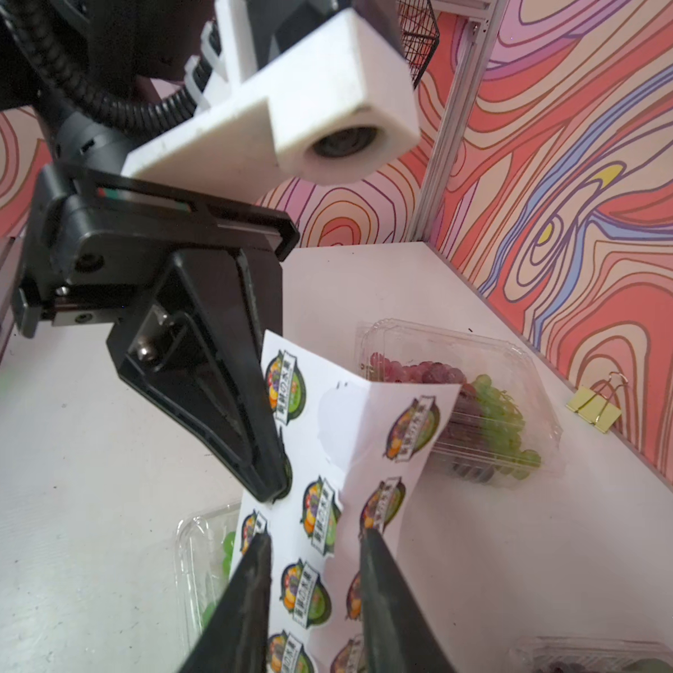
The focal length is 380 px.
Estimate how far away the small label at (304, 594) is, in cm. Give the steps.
Real size ~ 2.1 cm
Opposite edges: (298, 624), (311, 566)
Size in the image = sqrt((311 - 298)**2 + (624 - 566)**2) = 59 px
Distance = focal length * real size / size in the image = 380 * 2.1 / 59 = 13.5 cm
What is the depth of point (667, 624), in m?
0.329
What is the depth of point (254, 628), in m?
0.070
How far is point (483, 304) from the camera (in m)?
0.662
